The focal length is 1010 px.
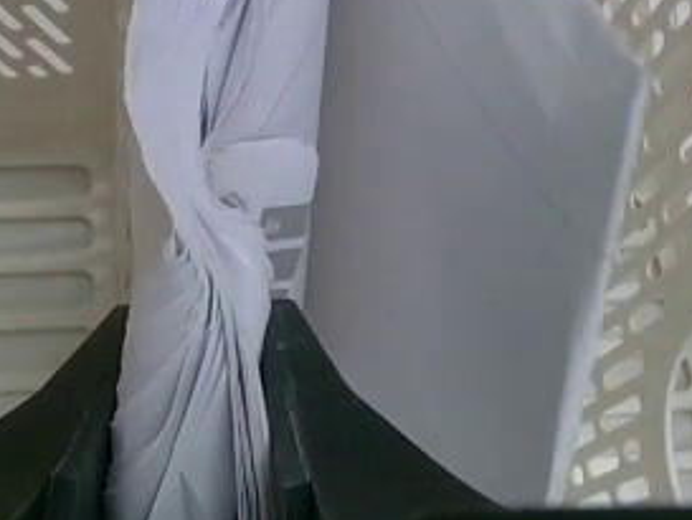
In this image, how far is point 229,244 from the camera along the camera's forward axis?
0.382 feet

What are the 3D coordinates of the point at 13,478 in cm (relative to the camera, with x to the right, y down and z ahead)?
(-2.8, 1.8, 8.3)

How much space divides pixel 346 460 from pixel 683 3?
0.264 meters

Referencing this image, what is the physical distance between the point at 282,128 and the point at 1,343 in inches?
10.43

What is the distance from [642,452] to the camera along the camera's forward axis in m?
0.406

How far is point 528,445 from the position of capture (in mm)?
187

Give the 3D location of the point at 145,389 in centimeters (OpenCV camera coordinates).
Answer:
(-2.2, 1.4, 10.8)

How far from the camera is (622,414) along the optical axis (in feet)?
1.346

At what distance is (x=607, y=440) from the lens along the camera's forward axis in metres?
0.406

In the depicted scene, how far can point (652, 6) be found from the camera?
0.327 m

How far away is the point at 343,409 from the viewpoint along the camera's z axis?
0.336 feet

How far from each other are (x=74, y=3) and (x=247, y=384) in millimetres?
242

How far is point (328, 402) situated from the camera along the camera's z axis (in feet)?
0.341

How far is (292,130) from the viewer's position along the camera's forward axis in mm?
144

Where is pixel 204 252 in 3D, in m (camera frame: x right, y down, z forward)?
(-0.016, -0.001, 0.114)

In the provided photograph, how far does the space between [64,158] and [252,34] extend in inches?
11.06
